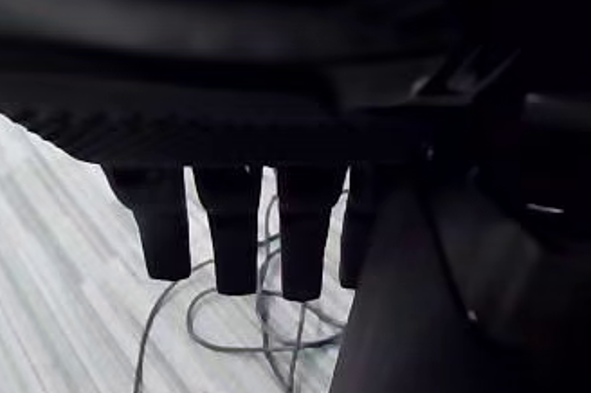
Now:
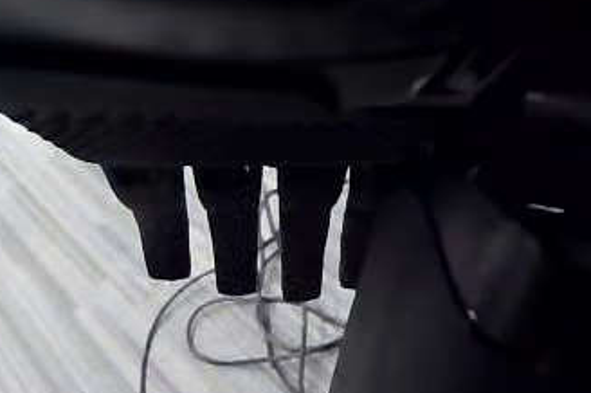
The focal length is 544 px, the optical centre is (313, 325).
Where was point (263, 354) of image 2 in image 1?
[259, 344]
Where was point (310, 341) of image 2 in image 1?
[305, 337]
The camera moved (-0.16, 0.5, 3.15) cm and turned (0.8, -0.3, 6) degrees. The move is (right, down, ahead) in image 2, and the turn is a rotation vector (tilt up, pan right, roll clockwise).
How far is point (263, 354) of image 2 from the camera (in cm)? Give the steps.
In image 1: (259, 344)
Lens distortion: small
Without the rotation = (259, 344) rotated by (-0.8, 0.3, -6) degrees = (265, 357)
Shift in y = 357 - 354 = 3 px, too small to triangulate
Estimated depth ≈ 68.5 cm
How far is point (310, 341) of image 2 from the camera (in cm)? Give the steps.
In image 1: (305, 337)
Lens distortion: small
Without the rotation = (305, 337) rotated by (-0.8, 0.3, -6) degrees = (310, 345)
Shift in y = 345 - 341 = 4 px, too small to triangulate
Estimated depth ≈ 66.9 cm
